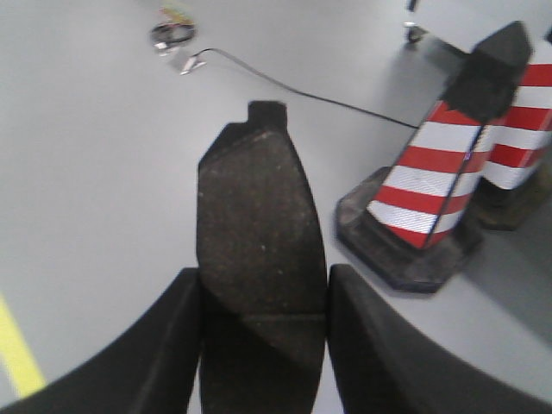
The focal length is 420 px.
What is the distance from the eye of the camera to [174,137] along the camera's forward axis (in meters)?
1.59

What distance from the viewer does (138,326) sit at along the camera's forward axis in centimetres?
8.9

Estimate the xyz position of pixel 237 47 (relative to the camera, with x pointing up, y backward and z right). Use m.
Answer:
(0.667, -2.009, -0.124)

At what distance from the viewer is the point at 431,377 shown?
7.1cm

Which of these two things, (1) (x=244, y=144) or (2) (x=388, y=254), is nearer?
(1) (x=244, y=144)

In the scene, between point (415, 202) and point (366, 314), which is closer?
point (366, 314)

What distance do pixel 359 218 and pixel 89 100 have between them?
1.06 meters

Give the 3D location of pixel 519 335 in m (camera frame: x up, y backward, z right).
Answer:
(-0.407, -1.181, 0.708)

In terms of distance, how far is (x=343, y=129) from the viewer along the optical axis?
65.59 inches

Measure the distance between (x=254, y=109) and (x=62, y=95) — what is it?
167.0 cm

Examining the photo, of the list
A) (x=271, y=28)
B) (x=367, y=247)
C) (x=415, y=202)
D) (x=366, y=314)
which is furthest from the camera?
(x=271, y=28)

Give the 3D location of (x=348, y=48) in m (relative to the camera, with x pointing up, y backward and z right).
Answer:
(0.721, -2.185, 0.436)

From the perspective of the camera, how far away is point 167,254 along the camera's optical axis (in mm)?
1160

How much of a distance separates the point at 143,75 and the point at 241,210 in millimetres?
1823

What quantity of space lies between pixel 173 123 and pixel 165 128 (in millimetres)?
63

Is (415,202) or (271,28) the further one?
(271,28)

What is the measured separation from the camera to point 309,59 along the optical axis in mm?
2035

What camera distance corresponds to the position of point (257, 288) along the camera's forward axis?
11.1 centimetres

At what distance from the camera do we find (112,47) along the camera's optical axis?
193.4 cm

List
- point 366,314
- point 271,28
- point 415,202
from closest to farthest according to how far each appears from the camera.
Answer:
point 366,314 < point 415,202 < point 271,28

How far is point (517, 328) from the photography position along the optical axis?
1.18m

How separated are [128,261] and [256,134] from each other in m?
1.01

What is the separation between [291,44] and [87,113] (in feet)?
3.58
